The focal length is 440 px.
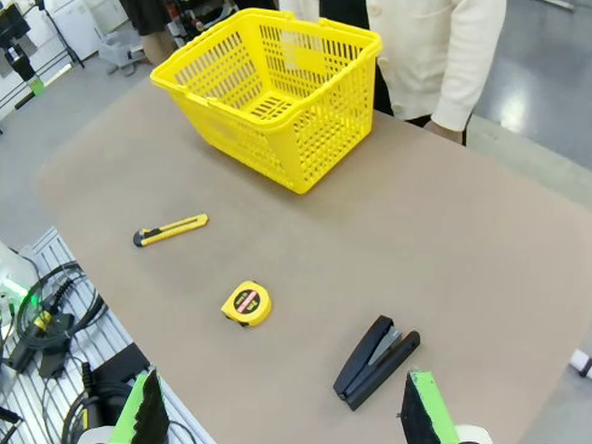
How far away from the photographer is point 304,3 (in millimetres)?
845

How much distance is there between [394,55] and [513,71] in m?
1.836

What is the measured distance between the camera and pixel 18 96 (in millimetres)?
3794

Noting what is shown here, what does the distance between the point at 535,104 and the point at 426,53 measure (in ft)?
5.334

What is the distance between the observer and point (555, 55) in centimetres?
222.9

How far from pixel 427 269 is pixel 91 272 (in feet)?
1.895

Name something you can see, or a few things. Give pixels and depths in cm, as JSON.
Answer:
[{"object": "stapler", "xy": [375, 359], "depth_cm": 49.9}]

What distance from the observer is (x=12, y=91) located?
3.719 meters

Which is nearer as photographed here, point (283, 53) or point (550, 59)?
point (283, 53)

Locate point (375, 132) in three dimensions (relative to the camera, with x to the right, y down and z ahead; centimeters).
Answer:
(14.4, -16.2, 77.3)

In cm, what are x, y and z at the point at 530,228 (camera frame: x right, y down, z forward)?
(34.3, 0.5, 58.0)

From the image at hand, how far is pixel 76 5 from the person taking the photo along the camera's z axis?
138.80 inches

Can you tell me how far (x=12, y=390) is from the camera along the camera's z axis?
78.7 cm

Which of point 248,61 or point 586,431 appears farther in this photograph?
point 586,431

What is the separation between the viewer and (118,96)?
3.139 meters

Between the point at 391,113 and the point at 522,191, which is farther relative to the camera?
the point at 391,113

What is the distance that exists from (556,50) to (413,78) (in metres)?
2.165

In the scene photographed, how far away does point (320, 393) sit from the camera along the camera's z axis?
516mm
